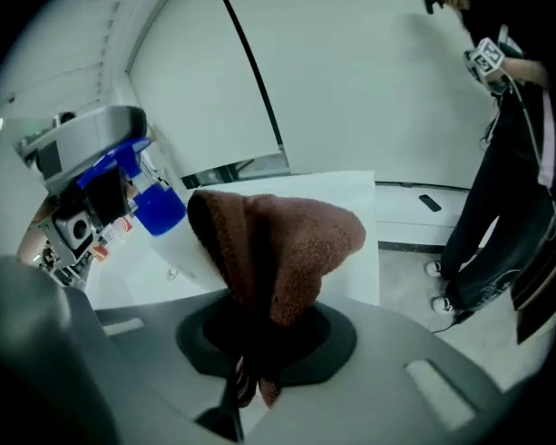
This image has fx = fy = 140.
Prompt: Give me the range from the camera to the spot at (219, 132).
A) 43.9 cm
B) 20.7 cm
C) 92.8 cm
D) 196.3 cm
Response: C)

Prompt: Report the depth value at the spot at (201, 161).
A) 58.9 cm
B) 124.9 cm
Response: B)

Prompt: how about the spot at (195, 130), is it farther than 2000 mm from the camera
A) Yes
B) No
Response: B)

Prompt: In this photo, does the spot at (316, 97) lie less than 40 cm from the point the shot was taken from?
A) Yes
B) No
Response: B)

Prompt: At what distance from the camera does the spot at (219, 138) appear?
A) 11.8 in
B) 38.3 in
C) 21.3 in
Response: B)

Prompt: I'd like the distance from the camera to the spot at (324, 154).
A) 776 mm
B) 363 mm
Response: A)

